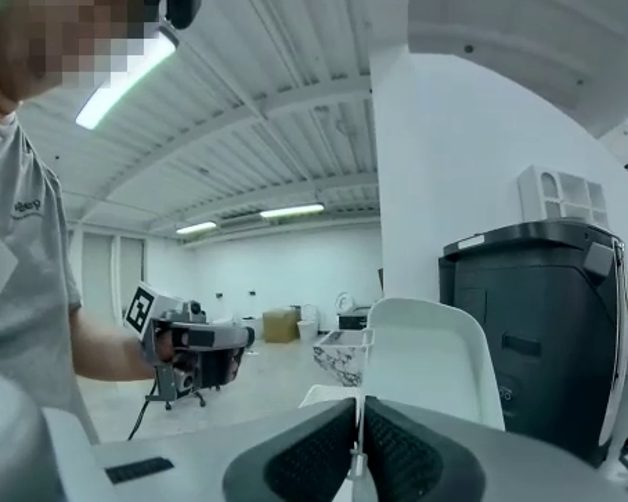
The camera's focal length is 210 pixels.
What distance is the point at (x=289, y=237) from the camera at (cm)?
About 481.4 centimeters.
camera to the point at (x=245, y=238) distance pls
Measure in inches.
About 202.4 inches from the camera.
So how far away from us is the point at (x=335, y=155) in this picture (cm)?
It's 274.6 centimeters away.
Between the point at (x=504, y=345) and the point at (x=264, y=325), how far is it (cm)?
Somewhere around 423.4 centimeters.
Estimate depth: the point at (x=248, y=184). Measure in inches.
It's about 137.3 inches away.
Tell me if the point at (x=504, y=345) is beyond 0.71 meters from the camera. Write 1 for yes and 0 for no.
0
